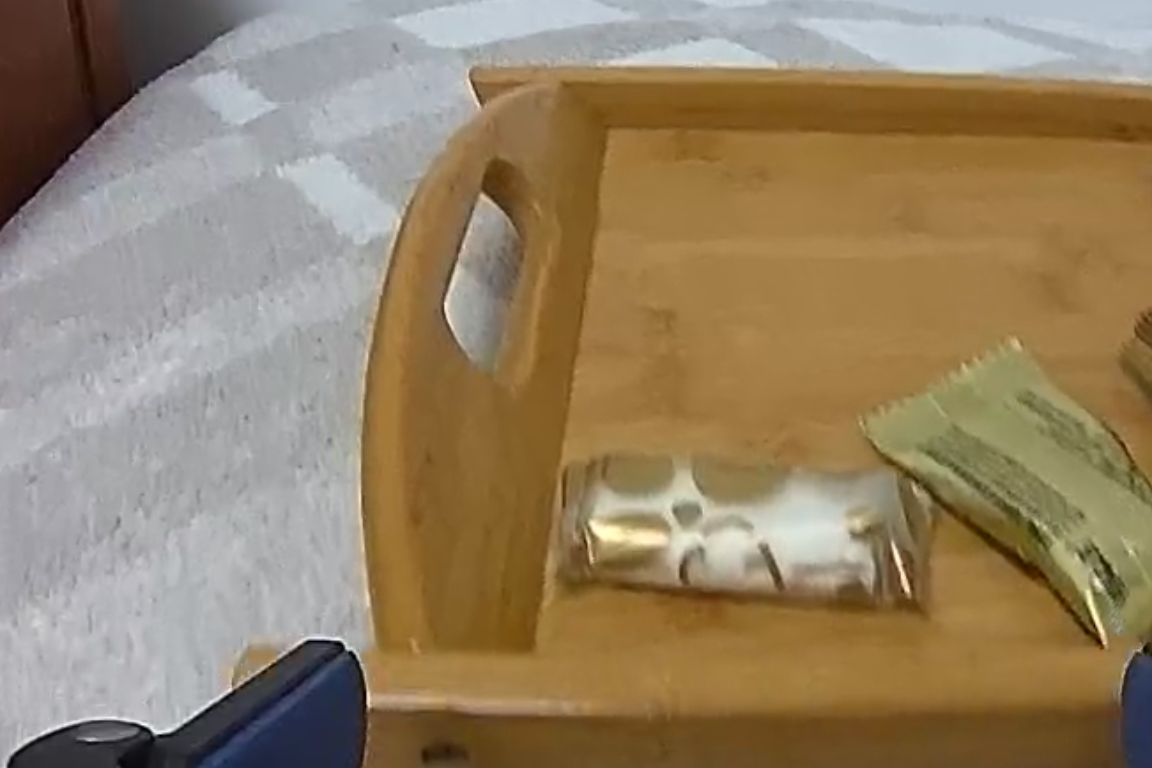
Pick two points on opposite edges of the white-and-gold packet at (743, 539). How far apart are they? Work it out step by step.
Physical size ≈ 2.4 cm
Opposite edges: (740, 598), (748, 465)
Size in the image = √((748 - 740)² + (598 - 465)²) = 133 px
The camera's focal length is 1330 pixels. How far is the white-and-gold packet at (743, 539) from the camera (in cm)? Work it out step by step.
Distance = focal length · physical size / size in the image = 1330 · 2.4 / 133 = 24.0 cm
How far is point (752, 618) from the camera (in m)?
0.223
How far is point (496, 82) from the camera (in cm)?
38.7
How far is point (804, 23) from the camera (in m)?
0.533
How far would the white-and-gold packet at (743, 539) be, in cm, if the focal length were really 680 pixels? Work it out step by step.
Distance = focal length · physical size / size in the image = 680 · 2.4 / 133 = 12.3 cm
